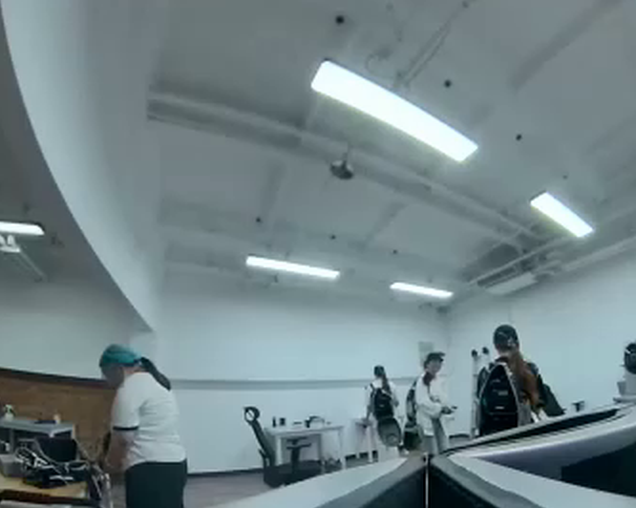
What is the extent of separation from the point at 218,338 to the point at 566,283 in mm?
5880

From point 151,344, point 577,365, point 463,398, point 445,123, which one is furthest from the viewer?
point 463,398

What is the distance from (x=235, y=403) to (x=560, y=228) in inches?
233.24

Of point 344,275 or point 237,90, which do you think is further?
point 344,275

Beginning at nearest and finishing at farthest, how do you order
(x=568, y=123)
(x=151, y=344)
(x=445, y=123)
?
(x=445, y=123), (x=568, y=123), (x=151, y=344)

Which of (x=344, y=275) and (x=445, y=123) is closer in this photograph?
(x=445, y=123)

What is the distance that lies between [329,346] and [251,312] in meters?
1.530

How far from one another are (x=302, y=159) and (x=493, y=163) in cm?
218.0

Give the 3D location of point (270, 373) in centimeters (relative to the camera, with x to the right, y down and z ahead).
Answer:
(-88.5, 196.7, 479.2)

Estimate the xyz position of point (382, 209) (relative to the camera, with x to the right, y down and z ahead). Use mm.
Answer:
(853, -627, 3925)

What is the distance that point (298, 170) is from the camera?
345.9 centimetres

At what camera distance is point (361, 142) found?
304.9 centimetres

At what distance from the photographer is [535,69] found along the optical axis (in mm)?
1997

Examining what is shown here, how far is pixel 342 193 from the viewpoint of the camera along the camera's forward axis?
12.284 ft

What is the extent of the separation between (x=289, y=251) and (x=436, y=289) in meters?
2.500

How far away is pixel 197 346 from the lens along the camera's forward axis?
4.648 m

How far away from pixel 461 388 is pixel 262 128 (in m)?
5.889

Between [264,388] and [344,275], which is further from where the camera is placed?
[344,275]

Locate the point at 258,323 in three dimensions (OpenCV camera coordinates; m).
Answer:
(-1.050, 1.167, 5.084)

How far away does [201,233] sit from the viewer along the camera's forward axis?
409.3cm

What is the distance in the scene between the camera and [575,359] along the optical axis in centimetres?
304.7

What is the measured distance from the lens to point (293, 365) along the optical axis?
495.6 cm

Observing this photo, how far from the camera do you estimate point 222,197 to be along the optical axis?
3.921m
